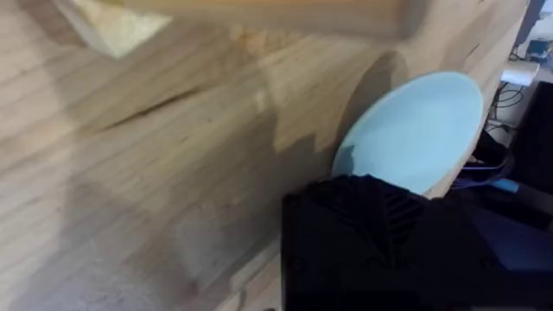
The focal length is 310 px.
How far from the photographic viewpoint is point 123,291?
0.355ft

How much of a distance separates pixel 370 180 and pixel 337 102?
4.8 centimetres

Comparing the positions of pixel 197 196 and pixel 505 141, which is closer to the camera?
pixel 197 196

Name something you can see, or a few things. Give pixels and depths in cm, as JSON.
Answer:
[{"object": "plate", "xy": [417, 130], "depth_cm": 19.5}]

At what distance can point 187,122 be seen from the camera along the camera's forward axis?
10.2 centimetres

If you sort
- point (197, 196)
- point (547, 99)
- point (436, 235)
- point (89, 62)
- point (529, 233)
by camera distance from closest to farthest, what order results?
point (89, 62) < point (197, 196) < point (436, 235) < point (529, 233) < point (547, 99)

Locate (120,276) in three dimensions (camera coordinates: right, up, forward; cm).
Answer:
(-5.1, -3.9, 10.5)

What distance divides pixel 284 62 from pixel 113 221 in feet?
0.278

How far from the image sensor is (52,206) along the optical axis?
8.1cm

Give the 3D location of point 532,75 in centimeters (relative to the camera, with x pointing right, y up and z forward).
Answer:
(144.2, 46.4, 175.5)

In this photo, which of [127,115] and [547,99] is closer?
[127,115]

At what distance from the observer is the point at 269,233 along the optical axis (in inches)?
6.64

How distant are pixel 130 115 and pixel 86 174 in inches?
0.77

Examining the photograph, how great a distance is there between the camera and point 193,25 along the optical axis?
9.1 cm

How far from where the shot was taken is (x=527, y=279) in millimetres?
107

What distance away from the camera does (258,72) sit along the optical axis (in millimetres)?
118

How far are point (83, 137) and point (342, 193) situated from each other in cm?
12.7

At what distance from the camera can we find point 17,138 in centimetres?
7.0
